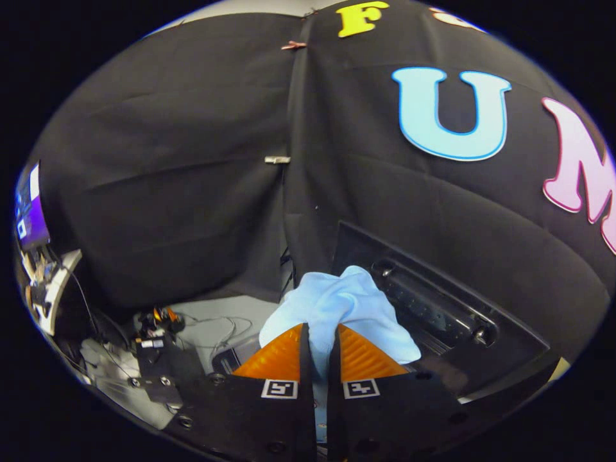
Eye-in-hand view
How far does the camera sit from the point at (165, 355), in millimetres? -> 668 millimetres
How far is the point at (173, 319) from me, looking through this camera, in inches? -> 46.5 inches
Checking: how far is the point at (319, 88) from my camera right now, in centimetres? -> 63.4 centimetres
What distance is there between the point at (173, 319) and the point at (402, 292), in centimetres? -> 160.6 centimetres
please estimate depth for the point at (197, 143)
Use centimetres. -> 64.6 centimetres
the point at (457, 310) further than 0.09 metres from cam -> Yes
